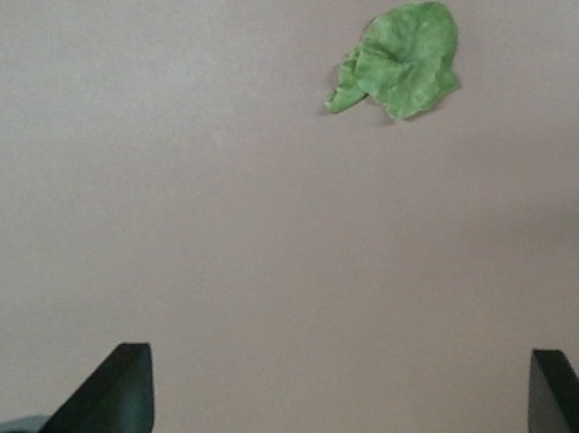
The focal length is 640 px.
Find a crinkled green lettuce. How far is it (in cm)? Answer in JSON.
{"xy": [401, 61], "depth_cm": 60.1}
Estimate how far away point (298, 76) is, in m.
0.60
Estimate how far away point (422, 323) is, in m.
0.62
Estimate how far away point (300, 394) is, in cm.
62.7
